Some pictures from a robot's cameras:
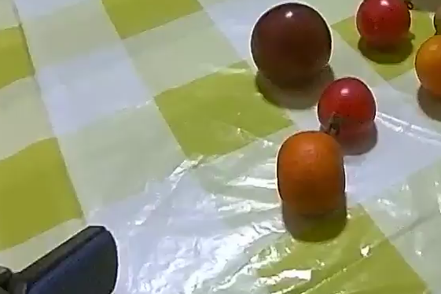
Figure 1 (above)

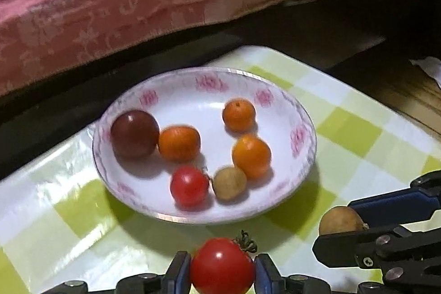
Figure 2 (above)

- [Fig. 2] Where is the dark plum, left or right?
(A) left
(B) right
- (A) left
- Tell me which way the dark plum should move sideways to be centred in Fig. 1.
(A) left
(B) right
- (A) left
